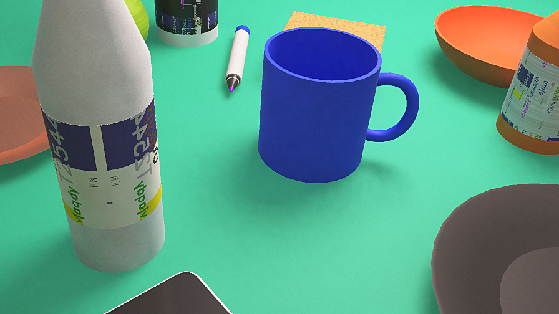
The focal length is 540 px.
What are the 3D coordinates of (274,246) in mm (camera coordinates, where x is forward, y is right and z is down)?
(376, -4, 62)

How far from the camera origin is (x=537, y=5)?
774mm

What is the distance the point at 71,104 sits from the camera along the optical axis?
0.269m

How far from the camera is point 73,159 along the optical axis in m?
0.292

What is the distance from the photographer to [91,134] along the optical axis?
11.03 inches

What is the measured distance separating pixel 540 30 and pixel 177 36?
0.356m

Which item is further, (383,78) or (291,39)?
(291,39)

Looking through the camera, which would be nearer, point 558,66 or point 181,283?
point 181,283

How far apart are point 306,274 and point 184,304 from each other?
0.083 m

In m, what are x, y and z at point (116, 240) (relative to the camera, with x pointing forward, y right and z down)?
(0.330, -0.099, 0.051)

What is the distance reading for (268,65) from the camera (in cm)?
39.6

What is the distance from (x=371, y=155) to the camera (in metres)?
0.466

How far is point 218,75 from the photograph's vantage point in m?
0.553

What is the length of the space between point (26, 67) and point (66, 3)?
11.46 inches

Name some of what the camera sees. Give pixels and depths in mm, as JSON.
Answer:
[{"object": "bowl", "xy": [485, 40], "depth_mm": 642}, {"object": "marker", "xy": [237, 58], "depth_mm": 552}, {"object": "mug", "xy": [322, 111], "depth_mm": 390}]

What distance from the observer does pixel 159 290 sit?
12.97 inches

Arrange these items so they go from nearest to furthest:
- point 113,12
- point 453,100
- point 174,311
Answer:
point 113,12, point 174,311, point 453,100

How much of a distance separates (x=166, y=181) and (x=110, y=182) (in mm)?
119
